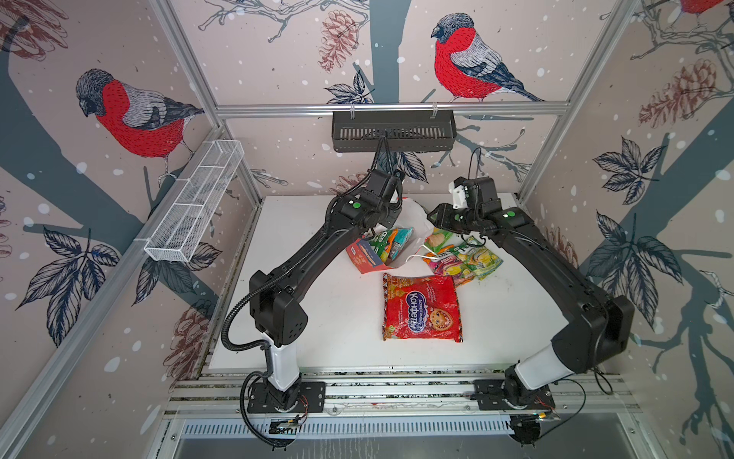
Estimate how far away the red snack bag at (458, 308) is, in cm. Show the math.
Physical span ≈ 20.4 cm
Opposite edges: (453, 275), (464, 341)
Span in pixels = sqrt((464 - 453)^2 + (341 - 275)^2) = 67 px
Focal length ≈ 280 px
Distance = focal length * physical span / span in pixels = 280 * 20.4 / 67 = 85.3 cm
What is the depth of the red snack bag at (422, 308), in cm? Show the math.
Physical span ≈ 23.4 cm
Opposite edges: (384, 306), (460, 309)
Span in pixels = sqrt((460 - 384)^2 + (309 - 306)^2) = 76 px
Distance = focal length * physical span / span in pixels = 280 * 23.4 / 76 = 86.2 cm
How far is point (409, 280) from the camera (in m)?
0.934
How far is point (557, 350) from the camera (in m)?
0.486
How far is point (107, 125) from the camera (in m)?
0.599
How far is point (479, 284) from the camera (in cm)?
96.3
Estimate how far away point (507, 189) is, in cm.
123.0
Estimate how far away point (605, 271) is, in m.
0.807
